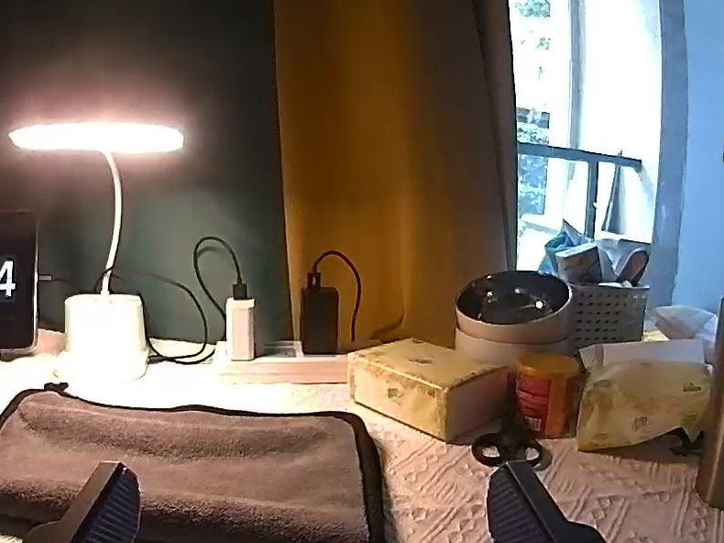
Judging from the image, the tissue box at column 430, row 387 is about 5.9 inches long.
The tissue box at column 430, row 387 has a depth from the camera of 18.1 inches.
